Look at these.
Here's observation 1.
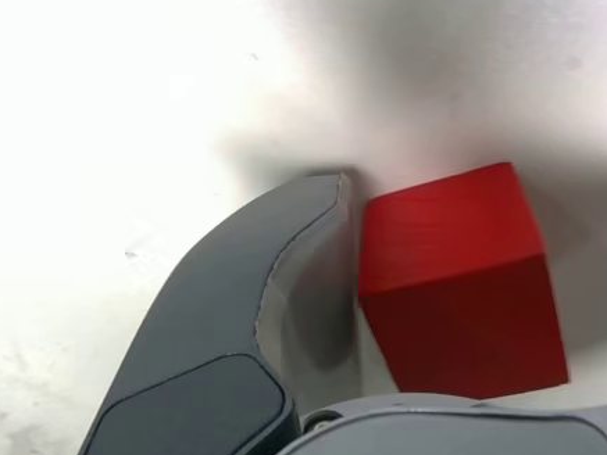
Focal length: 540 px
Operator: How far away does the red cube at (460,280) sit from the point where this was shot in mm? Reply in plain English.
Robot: From where the picture was taken, the red cube at (460,280) is about 108mm away.
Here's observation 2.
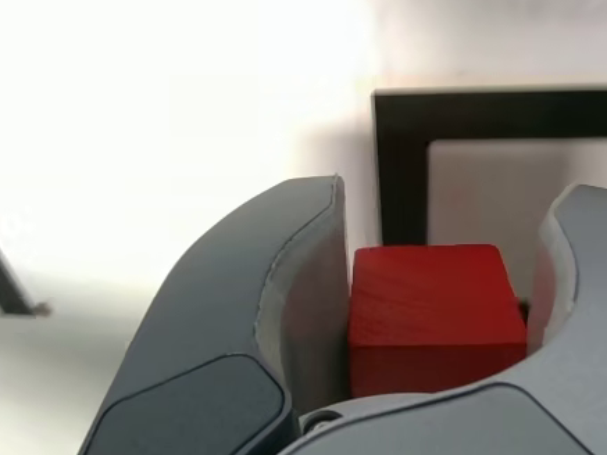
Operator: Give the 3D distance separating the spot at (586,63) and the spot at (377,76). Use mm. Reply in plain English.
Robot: The distance separating the spot at (586,63) and the spot at (377,76) is roughly 61mm.
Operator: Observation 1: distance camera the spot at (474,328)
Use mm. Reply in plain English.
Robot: In camera coordinates, the spot at (474,328) has a depth of 113mm.
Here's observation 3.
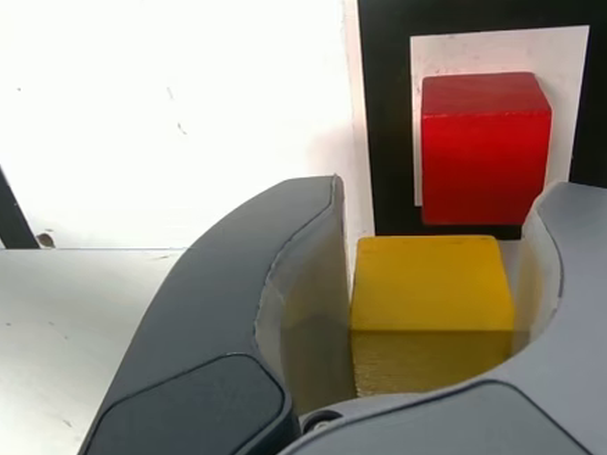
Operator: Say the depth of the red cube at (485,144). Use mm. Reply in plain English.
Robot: The picture puts the red cube at (485,144) at a depth of 168mm.
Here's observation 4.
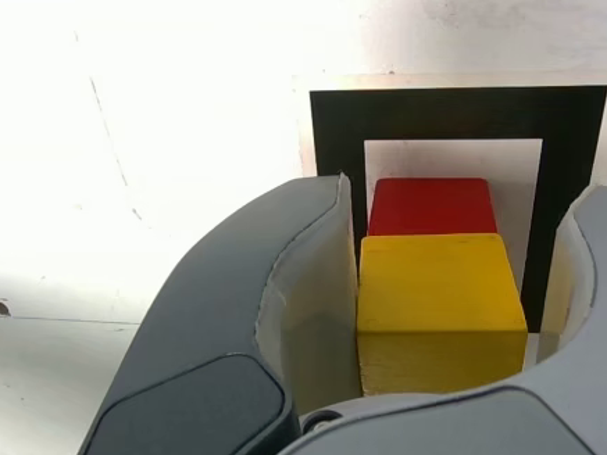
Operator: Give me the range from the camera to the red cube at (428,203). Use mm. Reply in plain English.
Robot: From the viewpoint of this photo, the red cube at (428,203) is 179mm away.
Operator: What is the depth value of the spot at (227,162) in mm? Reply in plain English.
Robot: Relative to the camera, the spot at (227,162) sits at a depth of 208mm.
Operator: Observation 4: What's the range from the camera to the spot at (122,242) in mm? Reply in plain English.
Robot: The distance from the camera to the spot at (122,242) is 239mm.
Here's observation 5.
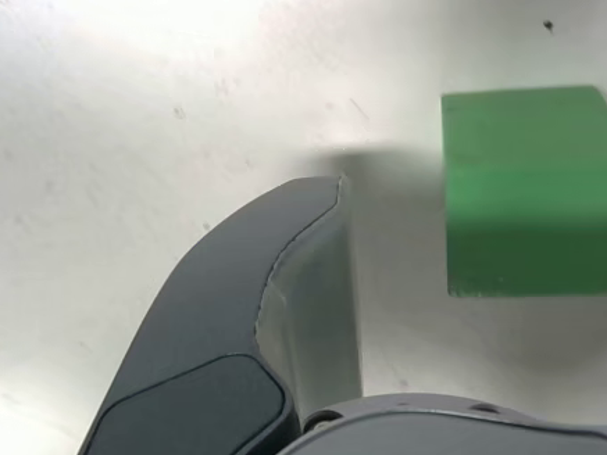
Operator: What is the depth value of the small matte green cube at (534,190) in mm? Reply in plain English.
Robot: Looking through the camera, the small matte green cube at (534,190) is about 115mm away.
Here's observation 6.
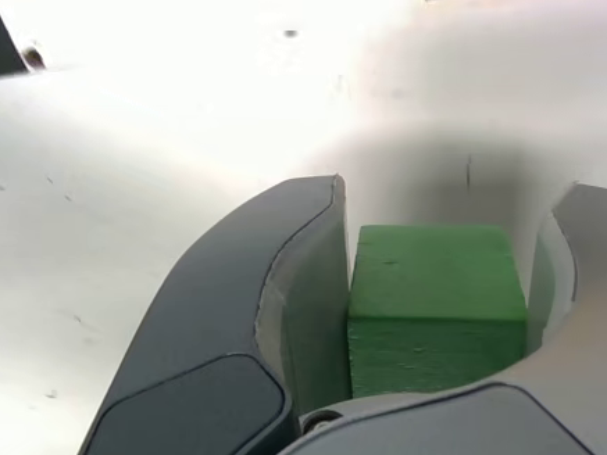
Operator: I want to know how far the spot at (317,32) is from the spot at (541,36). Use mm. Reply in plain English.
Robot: The straight-line distance between the spot at (317,32) and the spot at (541,36) is 85mm.
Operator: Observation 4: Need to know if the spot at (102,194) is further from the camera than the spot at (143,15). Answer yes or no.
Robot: Yes.
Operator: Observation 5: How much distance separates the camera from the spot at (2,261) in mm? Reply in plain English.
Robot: The camera sees the spot at (2,261) at a depth of 221mm.
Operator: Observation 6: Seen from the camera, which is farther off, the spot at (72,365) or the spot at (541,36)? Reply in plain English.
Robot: Between the spot at (72,365) and the spot at (541,36), the one lying at greater depth is the spot at (72,365).
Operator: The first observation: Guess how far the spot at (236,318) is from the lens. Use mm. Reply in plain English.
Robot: Looking through the camera, the spot at (236,318) is about 83mm away.
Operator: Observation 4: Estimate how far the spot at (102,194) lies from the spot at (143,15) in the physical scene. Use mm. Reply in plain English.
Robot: From the spot at (143,15) to the spot at (102,194) it is 77mm.
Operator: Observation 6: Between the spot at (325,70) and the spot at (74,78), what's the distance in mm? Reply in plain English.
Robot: The spot at (325,70) and the spot at (74,78) sit about 109mm from each other.
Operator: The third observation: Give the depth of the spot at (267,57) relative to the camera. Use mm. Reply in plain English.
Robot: The camera depth at the spot at (267,57) is 208mm.
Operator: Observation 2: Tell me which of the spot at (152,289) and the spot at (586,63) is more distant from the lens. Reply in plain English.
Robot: Of the spot at (152,289) and the spot at (586,63), the one sitting further away is the spot at (152,289).
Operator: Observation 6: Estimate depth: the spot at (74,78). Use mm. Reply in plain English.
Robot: The spot at (74,78) appears at a camera distance of 239mm.
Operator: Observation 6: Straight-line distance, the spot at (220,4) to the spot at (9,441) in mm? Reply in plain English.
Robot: The real-world distance between the spot at (220,4) and the spot at (9,441) is approximately 351mm.
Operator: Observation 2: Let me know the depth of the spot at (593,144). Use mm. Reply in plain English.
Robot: The camera is separated from the spot at (593,144) by 166mm.
